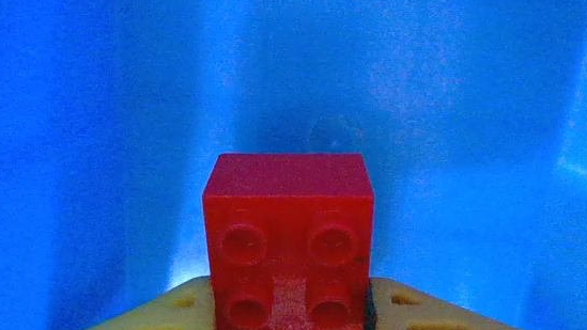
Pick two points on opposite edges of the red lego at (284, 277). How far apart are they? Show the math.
True size: about 3.0 cm
Opposite edges: (212, 277), (368, 277)
Size in pixels = 368 - 212 = 156 px
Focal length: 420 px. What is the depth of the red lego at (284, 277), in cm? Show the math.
Distance from the camera = focal length * true size / size in pixels = 420 * 3.0 / 156 = 8.1 cm
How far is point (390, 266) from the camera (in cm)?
12.8
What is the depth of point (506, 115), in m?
0.116
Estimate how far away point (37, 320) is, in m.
0.092
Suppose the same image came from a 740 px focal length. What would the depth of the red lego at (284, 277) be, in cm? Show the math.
Distance from the camera = focal length * true size / size in pixels = 740 * 3.0 / 156 = 14.2 cm
